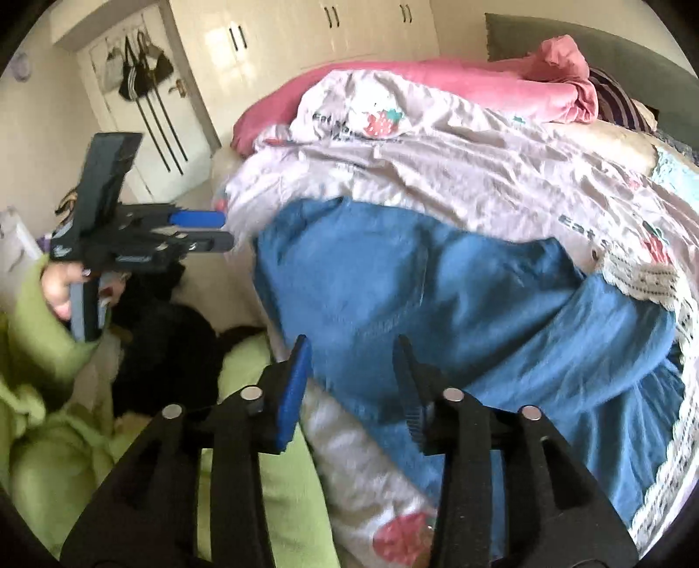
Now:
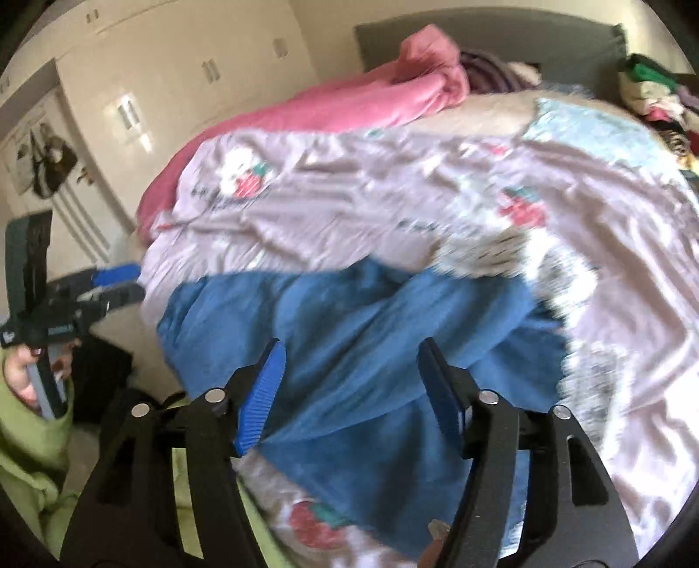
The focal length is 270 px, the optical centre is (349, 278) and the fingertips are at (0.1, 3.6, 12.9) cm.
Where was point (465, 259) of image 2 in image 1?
[625, 277]
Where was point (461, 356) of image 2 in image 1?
[630, 375]
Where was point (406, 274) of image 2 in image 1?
[581, 271]
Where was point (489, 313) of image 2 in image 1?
[650, 339]
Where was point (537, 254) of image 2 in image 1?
[680, 296]
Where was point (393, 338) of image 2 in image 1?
[581, 336]
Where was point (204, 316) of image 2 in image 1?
[335, 237]
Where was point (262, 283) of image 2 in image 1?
[419, 225]
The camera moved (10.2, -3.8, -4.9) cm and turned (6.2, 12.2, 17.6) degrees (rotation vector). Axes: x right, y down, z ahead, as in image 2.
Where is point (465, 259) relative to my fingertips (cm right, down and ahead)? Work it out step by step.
In image 1: (625, 277)
Lens distortion: too large to triangulate
Estimated depth ≈ 25.8 cm
Right of the camera ≈ 12.0 cm
Down from the camera ≈ -2.0 cm
Offset = (right, down, depth) − fingertips = (12.0, -2.0, 25.8) − (0.1, 3.6, 12.9) = (11.9, -5.6, 12.9) cm
Between the fingers? no
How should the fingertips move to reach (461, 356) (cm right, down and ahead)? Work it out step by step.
In image 1: (630, 375)
Lens distortion: too large to triangulate
Estimated depth ≈ 18.4 cm
Right of the camera ≈ 8.4 cm
Down from the camera ≈ 5.8 cm
Offset = (right, down, depth) − fingertips = (8.4, 5.8, 18.4) − (0.1, 3.6, 12.9) = (8.3, 2.2, 5.5) cm
Between the fingers? no
